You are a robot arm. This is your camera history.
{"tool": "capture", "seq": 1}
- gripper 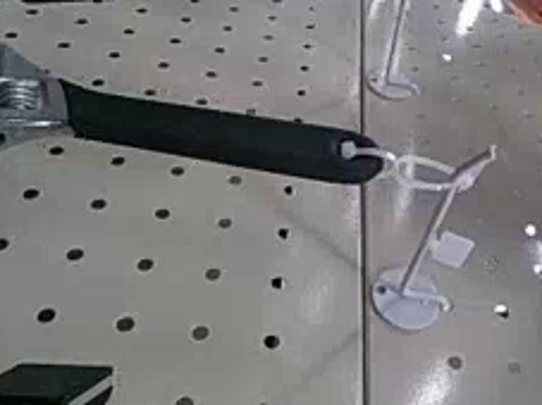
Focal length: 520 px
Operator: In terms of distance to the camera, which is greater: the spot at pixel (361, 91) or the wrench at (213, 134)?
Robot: spot at pixel (361, 91)
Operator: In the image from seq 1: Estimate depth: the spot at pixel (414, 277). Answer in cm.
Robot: 25
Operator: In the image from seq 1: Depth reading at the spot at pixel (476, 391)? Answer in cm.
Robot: 21
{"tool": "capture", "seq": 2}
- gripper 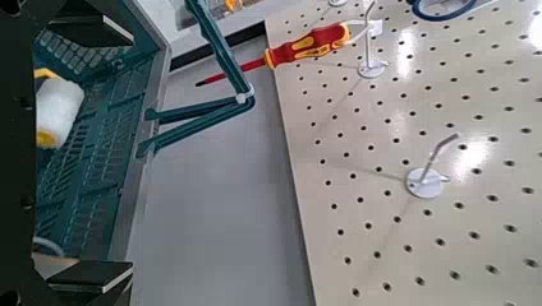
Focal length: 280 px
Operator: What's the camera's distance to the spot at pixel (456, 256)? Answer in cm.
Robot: 25
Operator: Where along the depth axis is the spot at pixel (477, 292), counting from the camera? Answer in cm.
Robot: 23
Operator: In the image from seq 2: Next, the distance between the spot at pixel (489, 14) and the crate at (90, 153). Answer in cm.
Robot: 51
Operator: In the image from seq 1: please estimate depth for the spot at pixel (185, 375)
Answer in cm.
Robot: 21
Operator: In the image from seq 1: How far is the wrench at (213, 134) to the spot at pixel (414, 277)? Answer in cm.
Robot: 13
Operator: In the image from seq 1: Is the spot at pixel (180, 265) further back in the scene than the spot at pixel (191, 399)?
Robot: Yes
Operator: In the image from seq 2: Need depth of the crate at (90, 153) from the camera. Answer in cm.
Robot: 29
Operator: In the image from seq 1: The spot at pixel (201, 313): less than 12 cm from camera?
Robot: No
